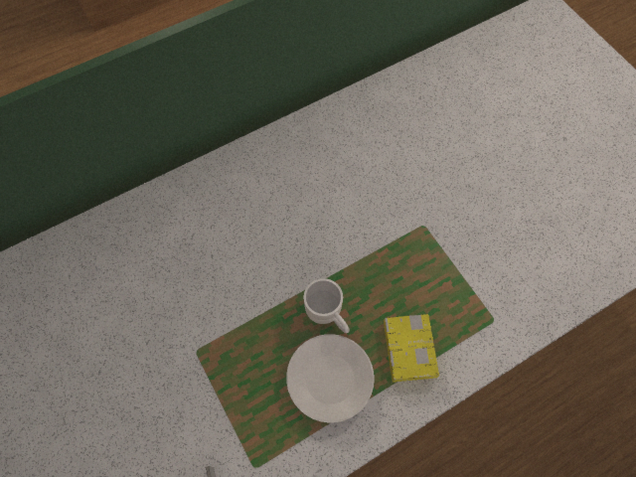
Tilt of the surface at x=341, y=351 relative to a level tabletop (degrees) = 29 degrees
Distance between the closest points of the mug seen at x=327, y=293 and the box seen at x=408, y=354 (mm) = 75 mm
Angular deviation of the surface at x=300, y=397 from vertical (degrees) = 57 degrees
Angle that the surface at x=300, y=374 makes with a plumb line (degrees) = 61 degrees
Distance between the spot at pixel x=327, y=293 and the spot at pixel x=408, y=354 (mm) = 207 mm
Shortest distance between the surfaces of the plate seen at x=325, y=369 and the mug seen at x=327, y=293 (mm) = 8 mm
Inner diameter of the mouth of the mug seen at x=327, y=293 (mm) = 69 mm
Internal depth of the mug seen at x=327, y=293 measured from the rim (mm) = 56 mm
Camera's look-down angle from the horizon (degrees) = 65 degrees
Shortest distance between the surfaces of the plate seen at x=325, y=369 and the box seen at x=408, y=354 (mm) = 36 mm
